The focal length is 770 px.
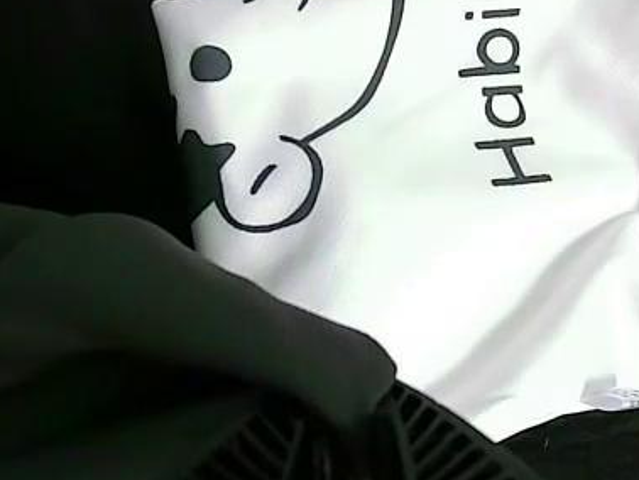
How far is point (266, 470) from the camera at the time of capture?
0.108 meters

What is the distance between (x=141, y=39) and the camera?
25.9 cm

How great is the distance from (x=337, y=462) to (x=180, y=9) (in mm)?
140

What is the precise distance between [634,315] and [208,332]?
12.6cm

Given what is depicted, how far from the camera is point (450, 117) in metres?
0.211

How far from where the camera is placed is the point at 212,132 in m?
0.207

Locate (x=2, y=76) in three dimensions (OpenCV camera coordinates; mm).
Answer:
(-99, -51, 253)

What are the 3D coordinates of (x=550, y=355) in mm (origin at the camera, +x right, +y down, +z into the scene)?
(61, 31, 199)

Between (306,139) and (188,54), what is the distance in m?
0.039

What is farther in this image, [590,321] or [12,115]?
[12,115]

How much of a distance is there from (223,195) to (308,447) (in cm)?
9.7

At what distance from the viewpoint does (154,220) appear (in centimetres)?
24.6

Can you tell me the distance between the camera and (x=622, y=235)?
207 millimetres

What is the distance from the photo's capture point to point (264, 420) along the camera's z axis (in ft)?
0.384

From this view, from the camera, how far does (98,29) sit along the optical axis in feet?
0.847

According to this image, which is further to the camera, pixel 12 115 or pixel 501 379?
pixel 12 115

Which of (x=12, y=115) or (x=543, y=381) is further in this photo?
(x=12, y=115)

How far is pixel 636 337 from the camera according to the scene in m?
0.202

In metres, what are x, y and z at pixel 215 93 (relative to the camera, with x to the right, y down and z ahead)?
(-0.027, -0.039, 0.209)

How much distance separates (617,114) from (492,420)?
9.3 cm

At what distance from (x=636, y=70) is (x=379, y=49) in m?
0.073
